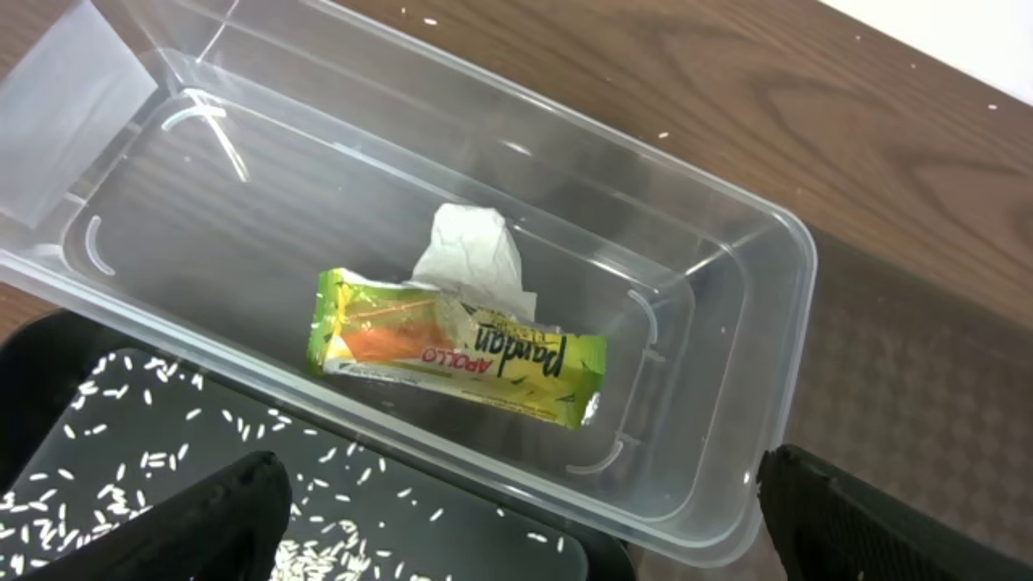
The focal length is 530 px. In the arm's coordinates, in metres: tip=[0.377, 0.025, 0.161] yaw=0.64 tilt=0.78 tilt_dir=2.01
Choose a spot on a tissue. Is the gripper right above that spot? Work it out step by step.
Tissue: at (468, 265)
Going straight down, the gripper lands at: (474, 467)
Error right in the picture ≈ 0.001 m
Error up in the picture ≈ 0.090 m
Picture right, in the arm's axes = (cos(yaw), sin(yaw)) = (cos(0.64), sin(0.64)) = (0.802, 0.597)
Picture up, in the arm's axes = (-sin(yaw), cos(yaw)) = (-0.597, 0.802)
Move = error right × picture right + error up × picture up = 0.001 × (0.802, 0.597) + 0.090 × (-0.597, 0.802) = (-0.053, 0.073) m
New position = tip + move = (0.377, 0.025) + (-0.053, 0.073) = (0.324, 0.098) m
Distance to move = √((-0.053)² + 0.073²) = 0.090 m
Lined up (within 0.02 m)? 0.090 ≥ 0.02, so no
